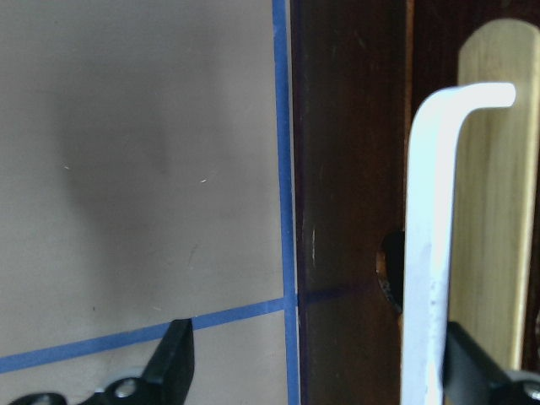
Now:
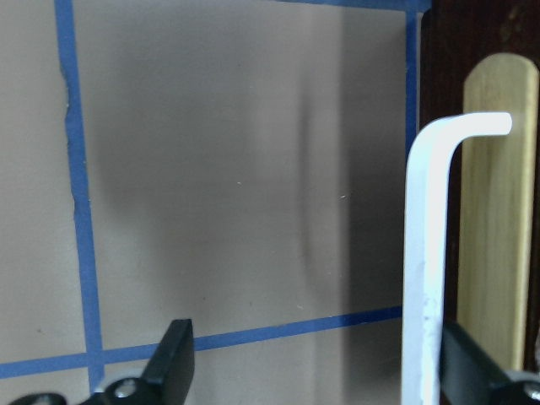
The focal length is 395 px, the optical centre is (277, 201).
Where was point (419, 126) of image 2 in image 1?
[293, 98]
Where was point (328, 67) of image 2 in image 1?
[177, 27]
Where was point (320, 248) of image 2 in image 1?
[181, 239]
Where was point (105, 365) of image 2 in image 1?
out of view
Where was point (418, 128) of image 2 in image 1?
[291, 101]
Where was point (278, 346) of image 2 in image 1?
[138, 351]
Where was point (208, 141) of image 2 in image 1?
[24, 117]
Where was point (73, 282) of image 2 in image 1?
out of view
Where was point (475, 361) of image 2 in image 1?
on the gripper
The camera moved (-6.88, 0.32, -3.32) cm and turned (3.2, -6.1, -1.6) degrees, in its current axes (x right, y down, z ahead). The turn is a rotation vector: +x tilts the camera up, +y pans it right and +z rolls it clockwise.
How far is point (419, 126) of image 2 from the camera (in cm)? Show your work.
Same point in image 1: (293, 98)
Lens distortion: small
Corrected for the turn = (293, 98) rotated by (-3.2, 6.1, 1.6) degrees = (338, 121)
Parallax in x = 338 - 419 = -81 px
Pixels from centre = 338 - 277 = 61 px
Depth = (focal length * move right - pixels from centre * move ahead) / parallax = (395 * (-6.88) - 61 * (-3.32)) / (-81) = (-2717.6 - (-202.52)) / (-81) = -2515.08 / (-81) = 31.1 cm
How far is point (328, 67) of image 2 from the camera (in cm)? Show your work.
Same point in image 1: (177, 27)
Lens distortion: small
Corrected for the turn = (177, 27) rotated by (-3.2, 6.1, 1.6) degrees = (227, 54)
Parallax in x = 227 - 328 = -101 px
Pixels from centre = 227 - 277 = -50 px
Depth = (focal length * move right - pixels from centre * move ahead) / parallax = (395 * (-6.88) - (-50) * (-3.32)) / (-101) = (-2717.6 - 166) / (-101) = -2883.6 / (-101) = 28.6 cm
